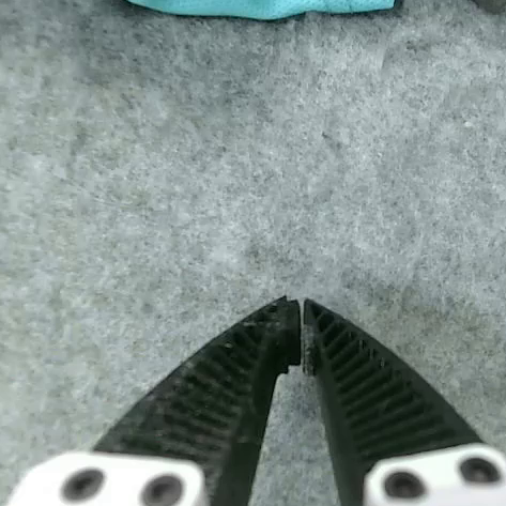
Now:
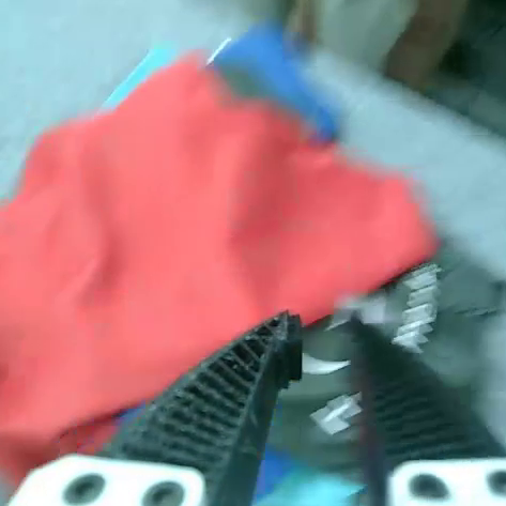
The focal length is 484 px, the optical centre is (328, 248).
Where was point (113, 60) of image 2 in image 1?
out of view
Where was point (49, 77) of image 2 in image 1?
out of view
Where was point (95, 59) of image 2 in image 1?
out of view
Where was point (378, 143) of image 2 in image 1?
out of view
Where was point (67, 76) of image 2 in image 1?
out of view
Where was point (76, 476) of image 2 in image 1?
on the gripper
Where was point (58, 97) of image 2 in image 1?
out of view
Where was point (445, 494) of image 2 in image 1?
on the gripper
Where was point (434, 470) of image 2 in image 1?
on the gripper
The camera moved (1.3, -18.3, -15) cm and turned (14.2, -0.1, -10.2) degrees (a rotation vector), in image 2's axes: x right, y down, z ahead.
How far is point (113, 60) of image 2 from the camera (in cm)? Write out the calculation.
In image 1: out of view, so can't triangulate
Depth ≈ 39.4 cm
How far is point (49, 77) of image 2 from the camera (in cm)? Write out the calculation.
In image 1: out of view, so can't triangulate
Depth ≈ 38.4 cm
